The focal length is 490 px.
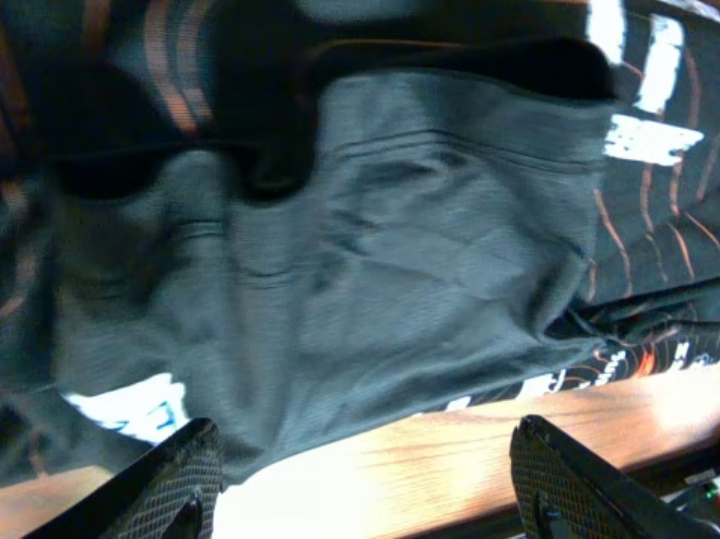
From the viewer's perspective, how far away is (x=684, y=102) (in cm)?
12.3

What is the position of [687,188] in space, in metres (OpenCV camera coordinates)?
(0.102, -0.025, 0.150)

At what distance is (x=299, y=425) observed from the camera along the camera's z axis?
0.578 ft

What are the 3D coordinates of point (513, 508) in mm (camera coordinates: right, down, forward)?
(122, 191, 386)

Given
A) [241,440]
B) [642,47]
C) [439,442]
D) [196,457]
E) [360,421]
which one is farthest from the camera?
[439,442]

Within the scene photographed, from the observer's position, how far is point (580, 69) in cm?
9.0

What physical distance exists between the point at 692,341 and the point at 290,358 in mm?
260

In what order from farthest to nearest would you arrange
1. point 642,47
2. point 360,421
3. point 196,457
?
point 360,421, point 642,47, point 196,457

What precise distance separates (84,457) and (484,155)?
4.82 inches

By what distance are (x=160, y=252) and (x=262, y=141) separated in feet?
0.095

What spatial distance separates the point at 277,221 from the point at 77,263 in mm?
33

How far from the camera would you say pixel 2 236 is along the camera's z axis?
84 mm

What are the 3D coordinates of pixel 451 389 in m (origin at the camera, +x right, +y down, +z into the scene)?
(0.037, 0.048, 0.195)

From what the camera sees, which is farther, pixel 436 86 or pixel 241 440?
pixel 241 440

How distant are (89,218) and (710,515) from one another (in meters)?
0.572

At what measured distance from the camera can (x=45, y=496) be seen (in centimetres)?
17.1

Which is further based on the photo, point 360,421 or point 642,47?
point 360,421

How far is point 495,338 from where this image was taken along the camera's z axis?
17.7 centimetres

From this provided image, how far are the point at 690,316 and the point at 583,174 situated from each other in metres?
0.185

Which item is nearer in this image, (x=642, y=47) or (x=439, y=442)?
(x=642, y=47)

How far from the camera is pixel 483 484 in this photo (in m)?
0.324

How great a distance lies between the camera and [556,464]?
7.5 centimetres

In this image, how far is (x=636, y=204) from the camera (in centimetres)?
14.8
